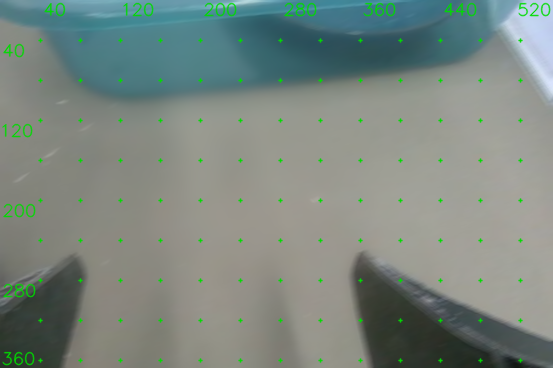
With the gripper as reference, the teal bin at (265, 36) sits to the right.
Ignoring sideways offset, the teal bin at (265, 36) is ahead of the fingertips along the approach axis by 0.16m.
